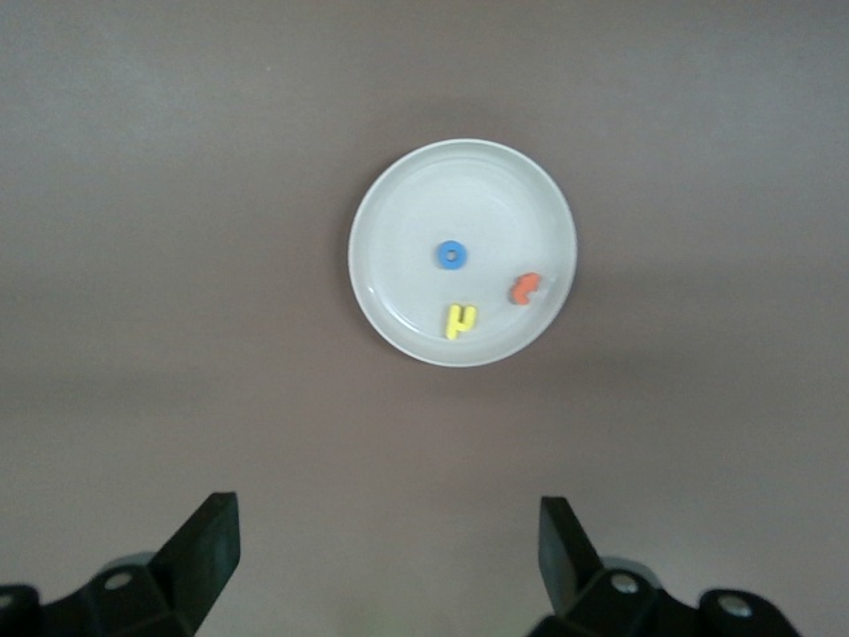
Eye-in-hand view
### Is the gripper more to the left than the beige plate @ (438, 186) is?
yes

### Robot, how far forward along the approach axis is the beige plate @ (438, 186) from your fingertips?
about 29.7 centimeters

